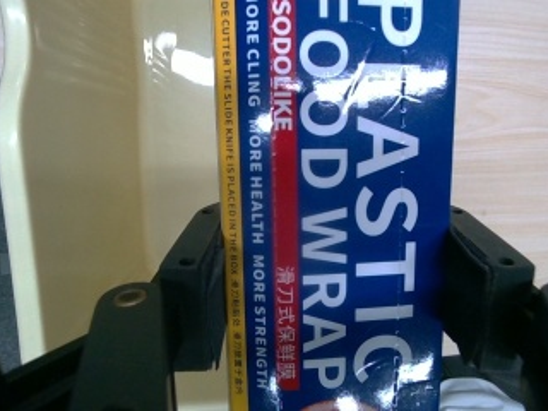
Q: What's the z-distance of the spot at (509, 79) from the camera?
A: 321 mm or so.
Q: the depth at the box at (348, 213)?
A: Close to 84 mm.
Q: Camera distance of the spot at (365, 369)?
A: I'd say 88 mm.
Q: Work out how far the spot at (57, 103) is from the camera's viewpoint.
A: It's roughly 186 mm from the lens.
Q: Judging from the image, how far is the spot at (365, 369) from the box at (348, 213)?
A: The distance is about 38 mm.
